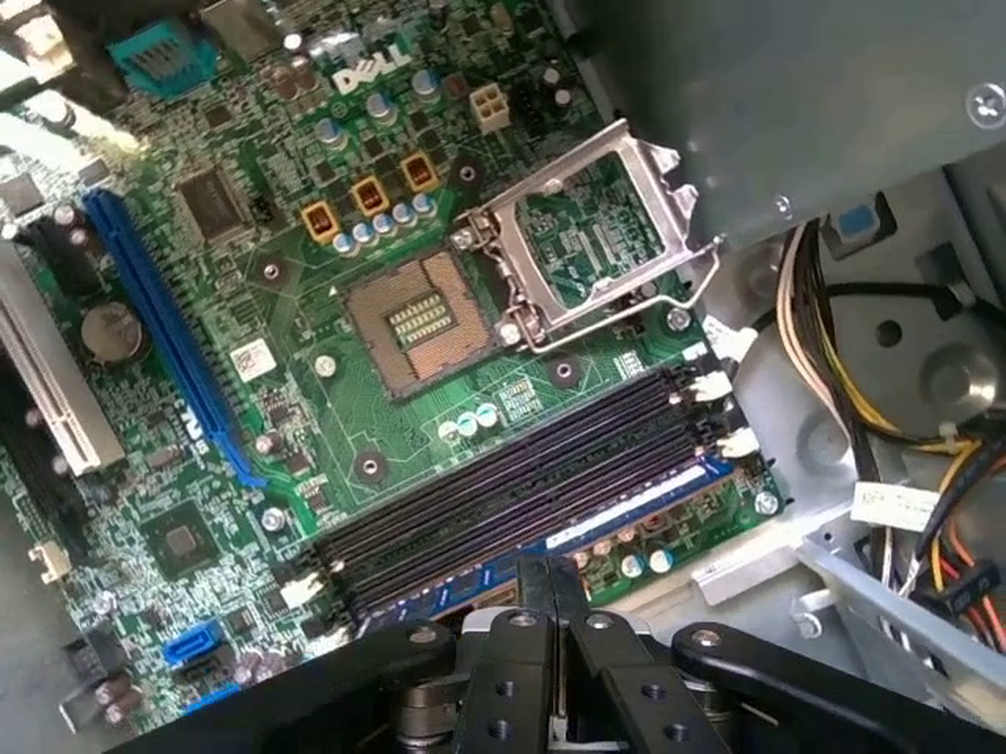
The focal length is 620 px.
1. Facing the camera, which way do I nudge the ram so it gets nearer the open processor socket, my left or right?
Right.
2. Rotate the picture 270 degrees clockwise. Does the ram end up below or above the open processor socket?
Above.
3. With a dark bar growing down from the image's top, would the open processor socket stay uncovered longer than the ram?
No.
